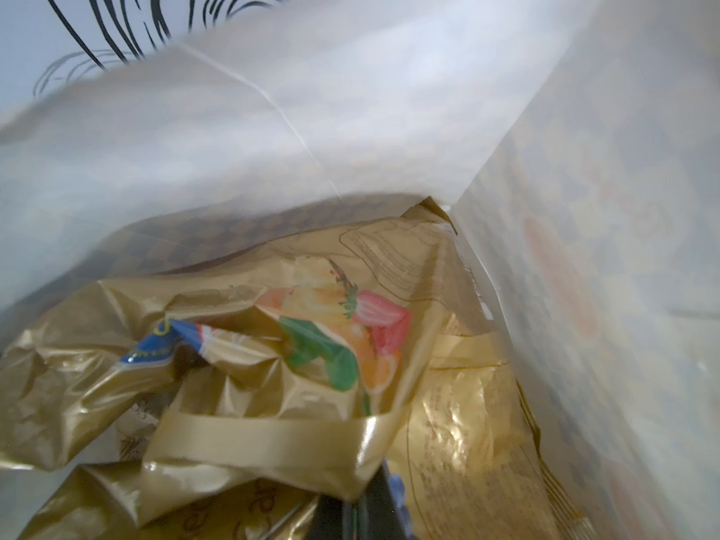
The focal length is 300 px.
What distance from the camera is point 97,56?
0.928 feet

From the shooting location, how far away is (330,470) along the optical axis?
6.8 centimetres

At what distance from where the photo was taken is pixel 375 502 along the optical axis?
6.4cm

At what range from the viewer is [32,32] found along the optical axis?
255 mm
